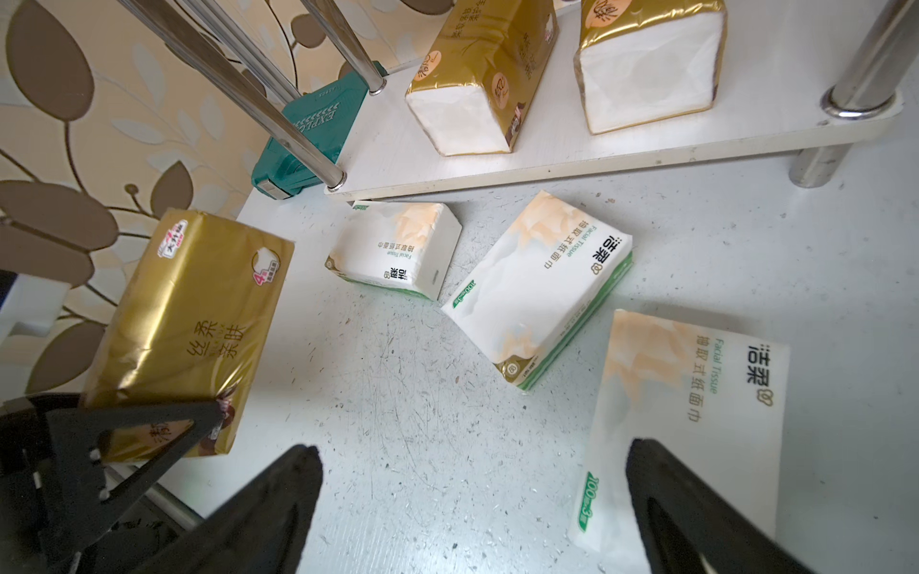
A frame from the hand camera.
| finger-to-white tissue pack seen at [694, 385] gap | 15.7 cm. |
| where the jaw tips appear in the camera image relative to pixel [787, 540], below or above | Above. |
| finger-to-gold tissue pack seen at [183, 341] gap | 22.2 cm. |
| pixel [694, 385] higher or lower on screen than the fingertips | Higher. |
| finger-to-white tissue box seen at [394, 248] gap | 26.2 cm. |
